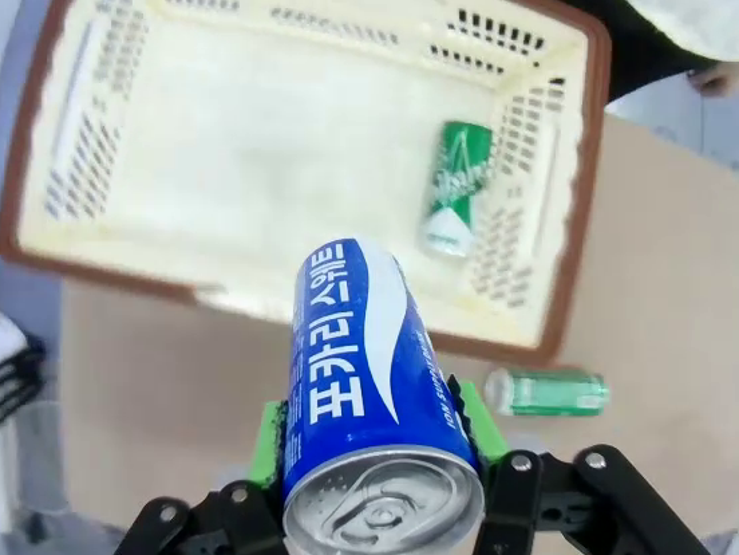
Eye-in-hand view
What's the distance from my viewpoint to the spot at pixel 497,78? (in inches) 17
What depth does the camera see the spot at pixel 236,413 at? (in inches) 19
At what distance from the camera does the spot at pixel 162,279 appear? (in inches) 11
